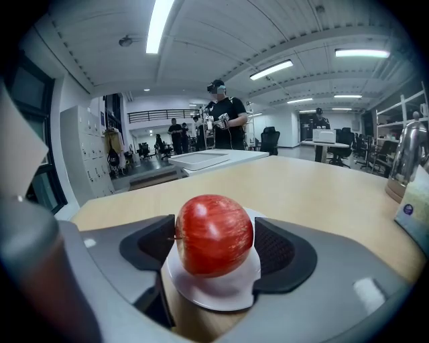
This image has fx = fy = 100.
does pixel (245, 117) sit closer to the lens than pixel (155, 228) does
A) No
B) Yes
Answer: A)
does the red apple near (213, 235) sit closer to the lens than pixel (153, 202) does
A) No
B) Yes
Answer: B)
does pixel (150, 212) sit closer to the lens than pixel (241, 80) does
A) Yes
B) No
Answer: A)
